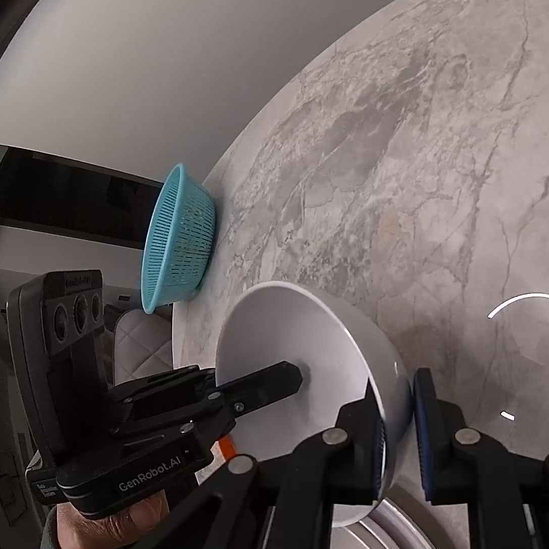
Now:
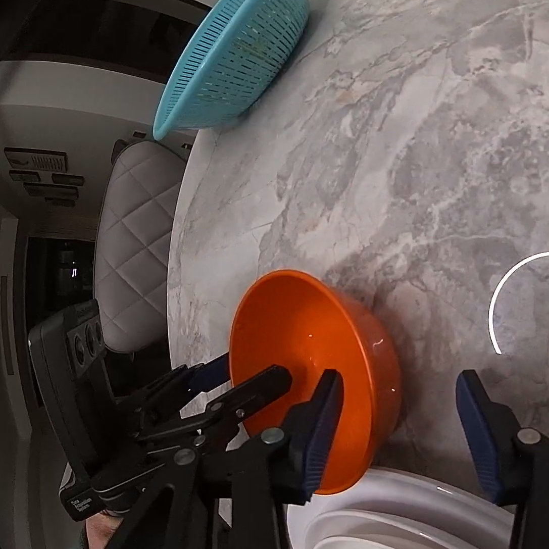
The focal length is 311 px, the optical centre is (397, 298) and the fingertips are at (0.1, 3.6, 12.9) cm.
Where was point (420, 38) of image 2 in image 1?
[264, 224]
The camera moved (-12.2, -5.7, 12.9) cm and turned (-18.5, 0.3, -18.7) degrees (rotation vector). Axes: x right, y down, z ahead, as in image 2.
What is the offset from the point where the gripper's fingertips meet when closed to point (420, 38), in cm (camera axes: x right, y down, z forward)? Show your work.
Same point in image 1: (264, 224)
Lens distortion: too large to triangulate
Depth: about 15.3 cm
Right of the camera: about 1.6 cm
Down from the camera: about -17.4 cm
Offset = (right, down, depth) - fingertips = (1.6, -17.4, 15.3) - (0.1, 3.6, 12.9) = (1.5, -21.0, 2.4) cm
If I closed now, would that point be between the fingertips? no
